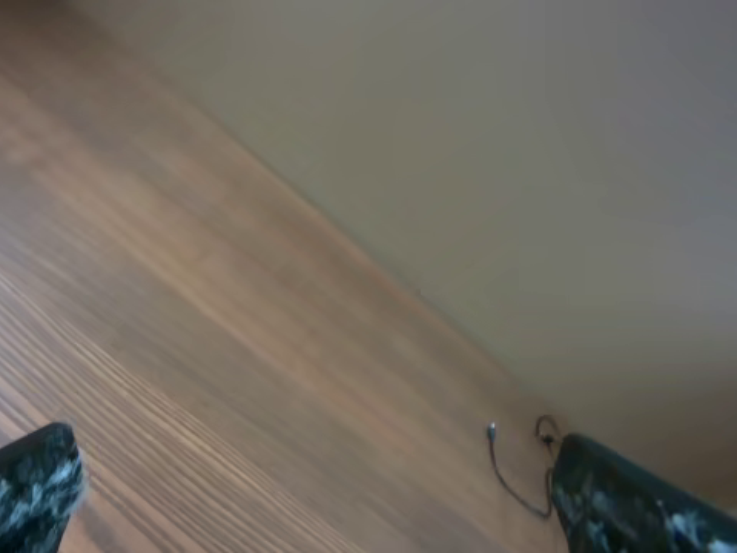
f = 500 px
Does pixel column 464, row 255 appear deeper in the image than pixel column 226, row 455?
yes
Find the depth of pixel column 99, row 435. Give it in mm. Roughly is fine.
386 millimeters
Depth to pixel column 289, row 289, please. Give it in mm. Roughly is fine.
684 millimeters
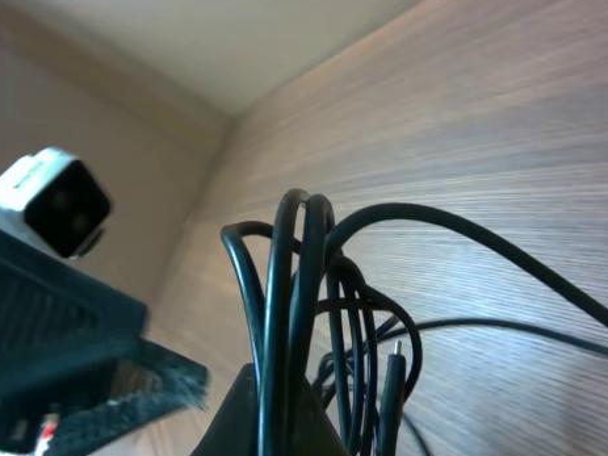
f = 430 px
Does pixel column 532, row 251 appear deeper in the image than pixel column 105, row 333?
yes
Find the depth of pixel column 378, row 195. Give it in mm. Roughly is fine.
389 millimeters
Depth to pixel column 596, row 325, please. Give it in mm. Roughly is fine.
205 millimeters
